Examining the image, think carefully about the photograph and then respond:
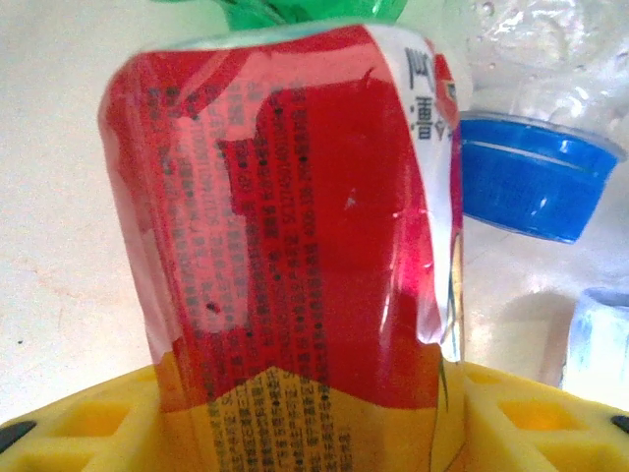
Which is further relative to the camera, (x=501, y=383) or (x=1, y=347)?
(x=1, y=347)

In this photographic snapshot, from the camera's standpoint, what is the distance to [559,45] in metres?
0.10

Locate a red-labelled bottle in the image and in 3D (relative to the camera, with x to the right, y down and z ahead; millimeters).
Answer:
(295, 226), at (-3, -1, 57)

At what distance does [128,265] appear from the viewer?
0.11 meters

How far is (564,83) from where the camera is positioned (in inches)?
3.77

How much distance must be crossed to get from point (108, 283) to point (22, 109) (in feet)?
0.18

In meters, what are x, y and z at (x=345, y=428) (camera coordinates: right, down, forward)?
(0.005, 0.031, 0.061)

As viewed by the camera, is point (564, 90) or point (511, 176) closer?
point (511, 176)

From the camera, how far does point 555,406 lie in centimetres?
6.9

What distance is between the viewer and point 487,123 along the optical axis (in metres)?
0.07

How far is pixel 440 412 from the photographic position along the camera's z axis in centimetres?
6.5

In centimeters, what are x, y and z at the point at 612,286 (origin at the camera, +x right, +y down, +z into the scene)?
(7.8, 1.3, 10.1)

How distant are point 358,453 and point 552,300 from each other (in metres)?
0.07

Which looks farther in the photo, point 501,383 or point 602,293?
point 602,293

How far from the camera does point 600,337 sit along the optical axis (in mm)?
102

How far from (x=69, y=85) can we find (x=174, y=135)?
76 millimetres

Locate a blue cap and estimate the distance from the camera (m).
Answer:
[531,187], 0.065 m

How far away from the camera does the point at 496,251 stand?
102 mm
